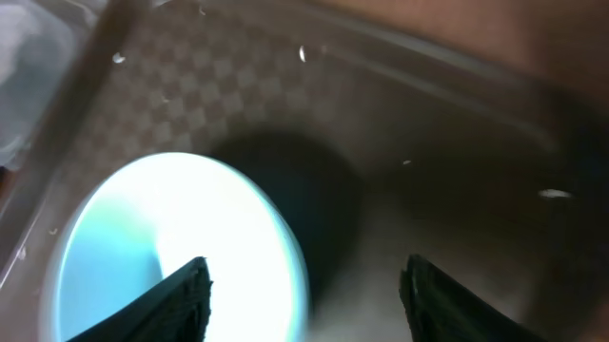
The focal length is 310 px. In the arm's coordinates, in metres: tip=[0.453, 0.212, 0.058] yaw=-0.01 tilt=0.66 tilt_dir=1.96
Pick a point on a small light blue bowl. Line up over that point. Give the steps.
Small light blue bowl: pixel (171, 248)
Where the gripper would land: (336, 260)
Gap right in the image ≈ -0.080 m
Gap up in the image ≈ 0.005 m
Image right, in the arm's axes = (cos(yaw), sin(yaw)) = (cos(-0.01), sin(-0.01)) = (1.000, -0.010)
Image up, in the arm's axes = (-sin(yaw), cos(yaw)) = (0.010, 1.000)
Move = gap right * image right + gap up * image up = -0.080 * (1.000, -0.010) + 0.005 * (0.010, 1.000) = (-0.080, 0.006) m
Goal = tip + move = (0.453, 0.212) + (-0.080, 0.006) = (0.373, 0.218) m
Distance to move = sqrt((-0.080)^2 + 0.006^2) = 0.080 m
Lined up before moving (within 0.02 m)? 0.080 >= 0.02, so no
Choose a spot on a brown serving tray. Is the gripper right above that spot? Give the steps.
Brown serving tray: pixel (429, 142)
Where the gripper would land: (336, 260)
Gap right in the image ≈ 0.045 m
Gap up in the image ≈ 0.056 m
Image right, in the arm's axes = (cos(yaw), sin(yaw)) = (cos(-0.01), sin(-0.01)) = (1.000, -0.010)
Image up, in the arm's axes = (-sin(yaw), cos(yaw)) = (0.010, 1.000)
Move = gap right * image right + gap up * image up = 0.045 * (1.000, -0.010) + 0.056 * (0.010, 1.000) = (0.046, 0.056) m
Goal = tip + move = (0.453, 0.212) + (0.046, 0.056) = (0.499, 0.268) m
Distance to move = sqrt(0.046^2 + 0.056^2) = 0.072 m
Lined up (within 0.02 m)? 0.072 >= 0.02, so no
